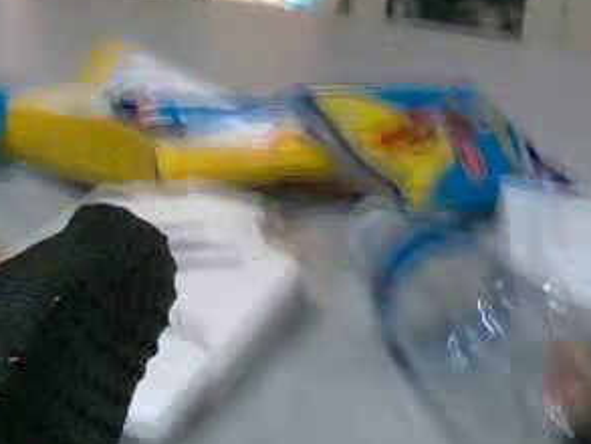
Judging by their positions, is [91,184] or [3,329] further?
[91,184]

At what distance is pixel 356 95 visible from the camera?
1.433ft

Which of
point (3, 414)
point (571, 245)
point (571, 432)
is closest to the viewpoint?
point (3, 414)

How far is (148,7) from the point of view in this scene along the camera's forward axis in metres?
0.85

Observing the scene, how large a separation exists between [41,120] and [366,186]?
0.17m

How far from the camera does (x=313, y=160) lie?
41.4cm

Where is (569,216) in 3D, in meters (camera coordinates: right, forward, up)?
(0.129, 0.373, 0.002)

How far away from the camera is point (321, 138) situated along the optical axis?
0.41 meters

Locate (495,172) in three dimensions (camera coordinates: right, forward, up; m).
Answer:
(0.102, 0.408, 0.025)

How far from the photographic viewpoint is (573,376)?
0.27 m

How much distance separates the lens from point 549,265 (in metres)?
0.34

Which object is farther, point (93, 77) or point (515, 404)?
point (93, 77)

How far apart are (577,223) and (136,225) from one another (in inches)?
12.04

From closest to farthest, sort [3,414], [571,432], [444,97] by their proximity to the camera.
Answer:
[3,414]
[571,432]
[444,97]

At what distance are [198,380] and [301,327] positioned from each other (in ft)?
0.23

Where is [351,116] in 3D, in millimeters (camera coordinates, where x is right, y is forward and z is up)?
(29, 420, 55)

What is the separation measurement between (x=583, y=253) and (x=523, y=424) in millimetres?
102

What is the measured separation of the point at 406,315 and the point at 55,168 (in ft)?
0.70

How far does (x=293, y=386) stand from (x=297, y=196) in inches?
5.87

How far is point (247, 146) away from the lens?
16.05 inches

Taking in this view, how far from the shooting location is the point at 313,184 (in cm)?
42.6

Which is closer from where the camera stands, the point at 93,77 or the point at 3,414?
the point at 3,414

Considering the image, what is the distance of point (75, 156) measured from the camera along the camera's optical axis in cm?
40.9
